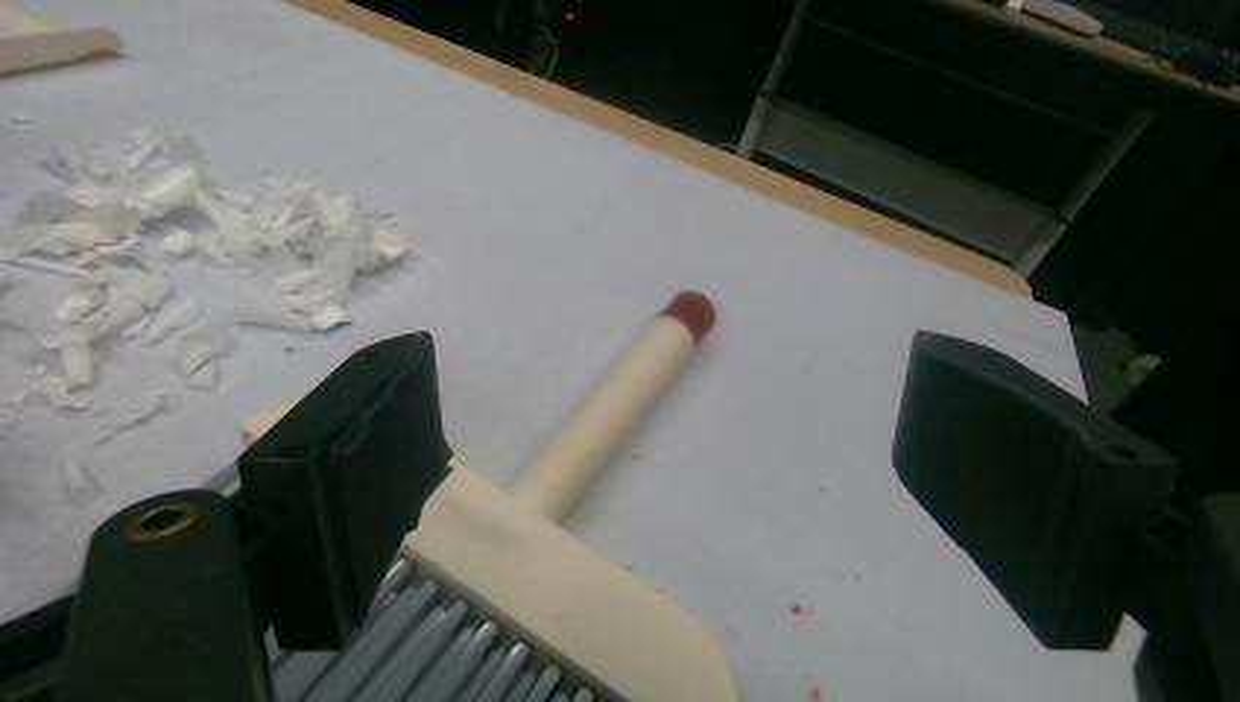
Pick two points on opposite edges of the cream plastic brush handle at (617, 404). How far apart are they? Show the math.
Actual span: about 2.0 cm
Endpoints: (597, 388), (638, 420)
Span in pixels = sqrt((638 - 597)^2 + (420 - 388)^2) = 52 px
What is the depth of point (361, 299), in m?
0.266
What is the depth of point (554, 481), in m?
0.213
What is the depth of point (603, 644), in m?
0.170
